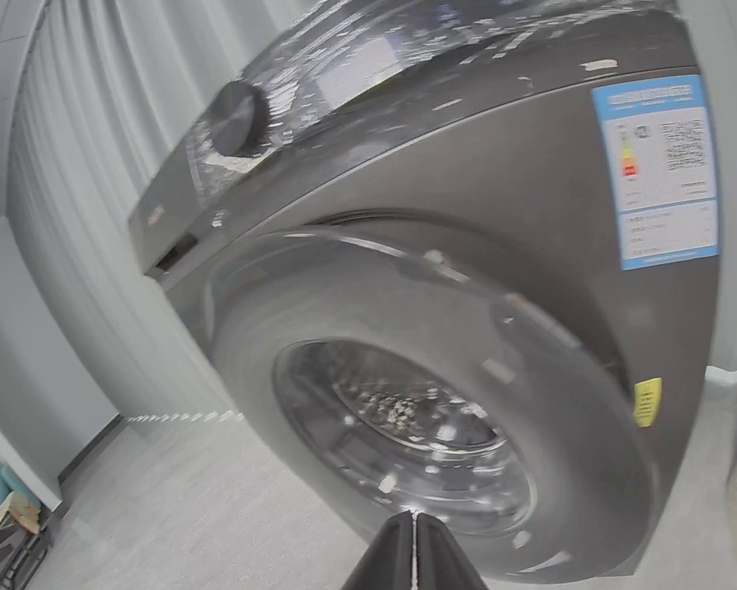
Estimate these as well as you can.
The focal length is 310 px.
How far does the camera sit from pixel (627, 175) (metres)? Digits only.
0.138
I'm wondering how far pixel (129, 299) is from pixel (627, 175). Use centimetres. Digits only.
210.3
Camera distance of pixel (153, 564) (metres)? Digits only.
0.795
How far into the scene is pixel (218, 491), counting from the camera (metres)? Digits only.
1.079
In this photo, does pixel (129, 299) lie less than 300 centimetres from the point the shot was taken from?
yes
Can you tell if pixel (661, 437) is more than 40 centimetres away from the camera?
no
